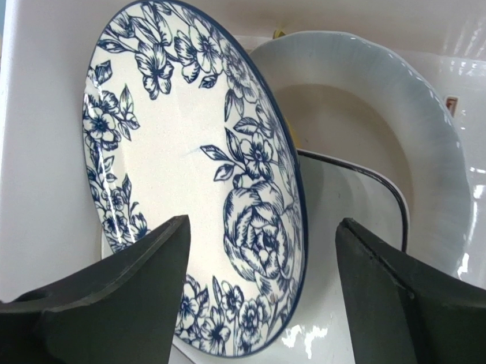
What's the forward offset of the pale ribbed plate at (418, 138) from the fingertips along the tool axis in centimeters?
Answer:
approx. 7.1 cm
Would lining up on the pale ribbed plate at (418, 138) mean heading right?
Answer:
yep
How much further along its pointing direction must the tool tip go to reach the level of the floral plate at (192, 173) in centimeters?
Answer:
approx. 6.6 cm
